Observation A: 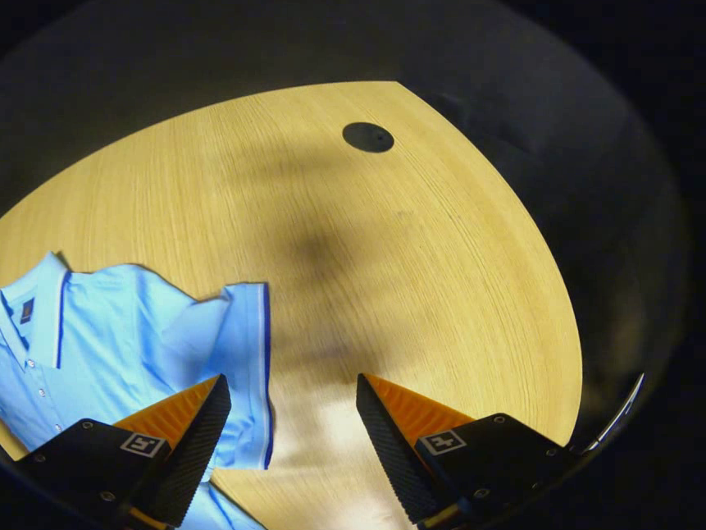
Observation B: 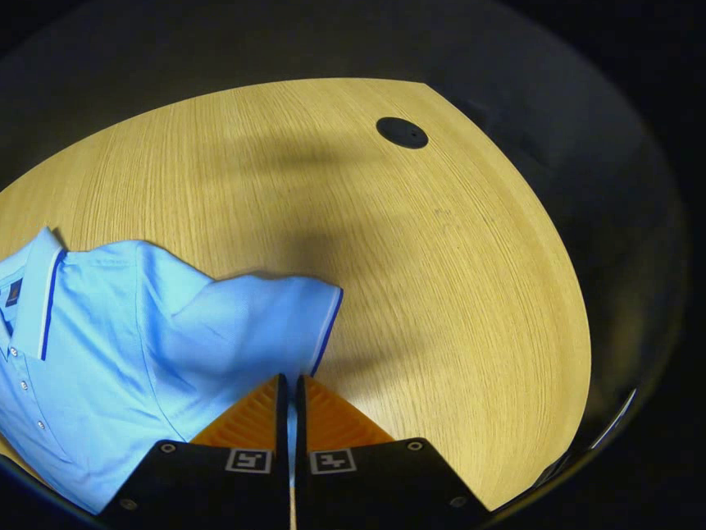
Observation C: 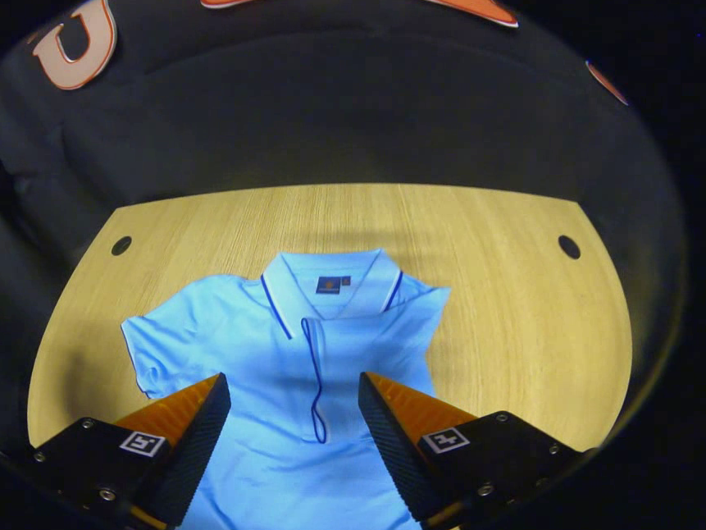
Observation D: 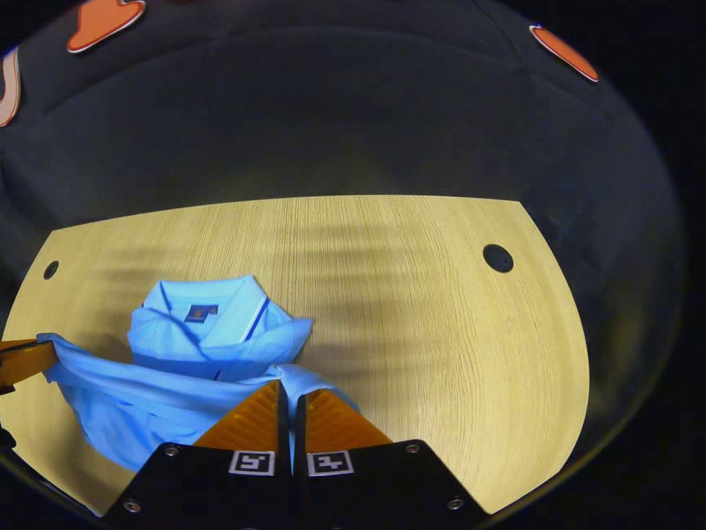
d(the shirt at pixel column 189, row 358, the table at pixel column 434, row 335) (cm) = 28
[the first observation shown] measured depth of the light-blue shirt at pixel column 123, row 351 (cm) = 13
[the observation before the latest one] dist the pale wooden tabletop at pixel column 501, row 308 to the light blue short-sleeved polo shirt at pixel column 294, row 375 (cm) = 26
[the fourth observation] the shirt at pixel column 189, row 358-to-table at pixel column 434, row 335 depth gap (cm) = 6
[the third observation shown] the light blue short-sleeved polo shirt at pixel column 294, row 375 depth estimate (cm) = 24
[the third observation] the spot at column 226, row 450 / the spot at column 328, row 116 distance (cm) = 47
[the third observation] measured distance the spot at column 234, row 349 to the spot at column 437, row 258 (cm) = 29
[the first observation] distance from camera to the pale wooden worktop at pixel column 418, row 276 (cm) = 19
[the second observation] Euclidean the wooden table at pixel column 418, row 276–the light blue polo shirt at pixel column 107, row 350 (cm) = 22
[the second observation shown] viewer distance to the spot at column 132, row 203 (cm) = 15
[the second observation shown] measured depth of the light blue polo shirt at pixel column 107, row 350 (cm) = 11
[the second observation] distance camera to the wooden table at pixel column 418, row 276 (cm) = 17
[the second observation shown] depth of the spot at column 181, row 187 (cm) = 16
